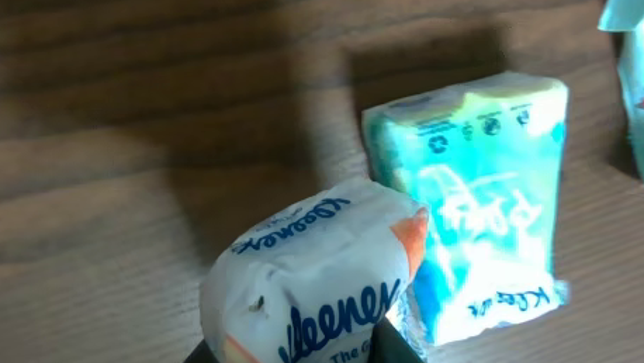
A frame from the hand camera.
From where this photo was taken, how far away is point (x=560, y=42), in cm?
Maybe 15.1 centimetres.
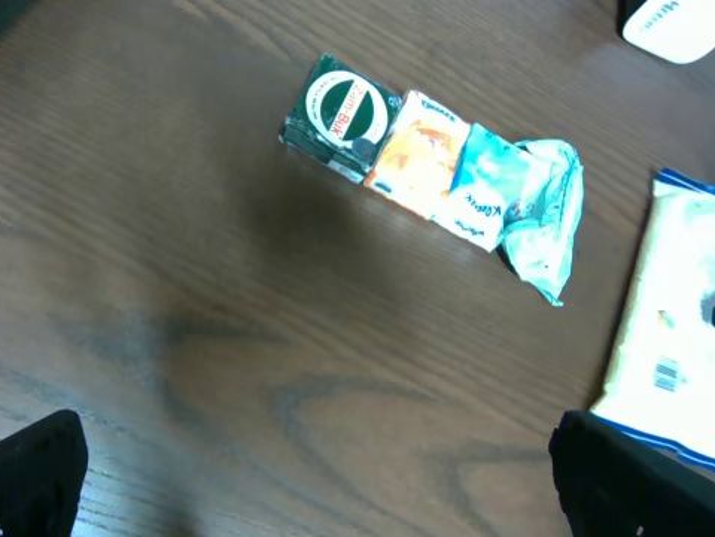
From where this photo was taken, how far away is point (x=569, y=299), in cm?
Maybe 36.8 centimetres.
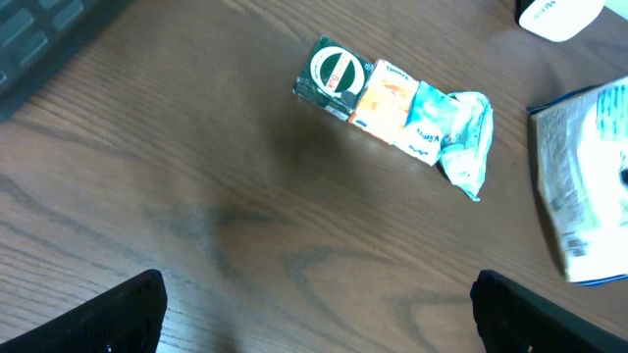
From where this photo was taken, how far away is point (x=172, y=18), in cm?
Maybe 30.1 centimetres.
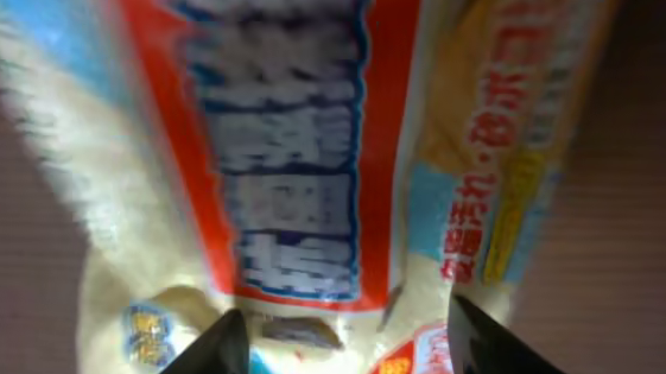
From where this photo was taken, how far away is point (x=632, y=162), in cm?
Maybe 10.5 centimetres.
